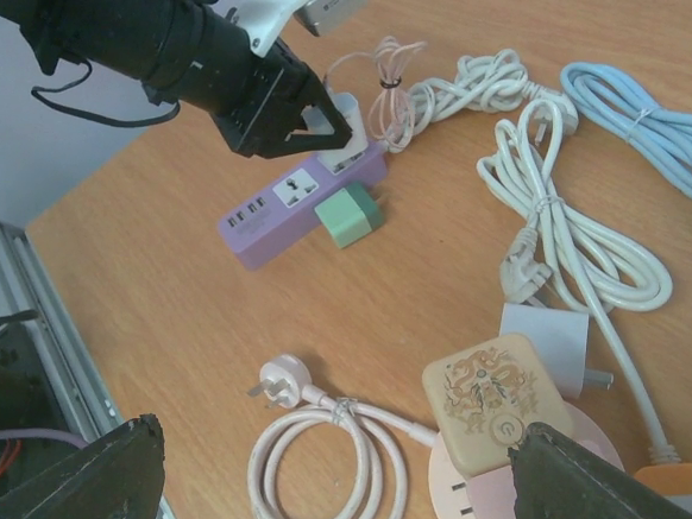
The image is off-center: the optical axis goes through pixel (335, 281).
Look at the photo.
Please provide the x, y, z coordinates, in mm, of the three-pin plug in a frame centered at the closed fingertips of the gripper and aligned with the camera (x right, y down, z forward).
=> (-41, 35, 230)
How far and in which direction is the beige patterned adapter from the gripper's fingertips? Give it as x, y, z in mm using camera axes x right, y down, z forward.
=> (73, 21, 121)
Give the coordinates of the round pink socket relative to where the fingertips meet when the gripper is closed, in mm, camera axes x right, y down, z forward.
=> (63, 84, 159)
In the camera frame (x right, y down, z forward), what are the coordinates of the strip if the origin is placed at the point where the gripper's fingertips meet? Use mm.
=> (-43, -97, 307)
